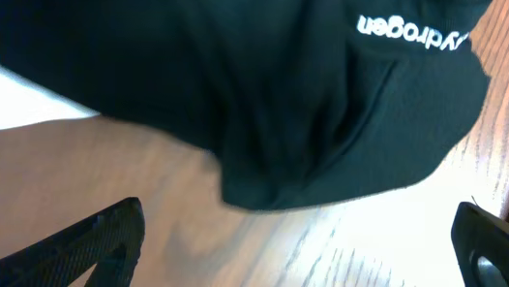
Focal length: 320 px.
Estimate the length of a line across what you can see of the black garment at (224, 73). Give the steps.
Physical span ≈ 27.9 cm
Edges: (19, 73), (484, 73)
Span in the image = 484 - 19 = 465 px
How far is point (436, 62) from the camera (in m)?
0.19
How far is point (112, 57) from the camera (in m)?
0.18
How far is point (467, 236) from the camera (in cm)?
8.8
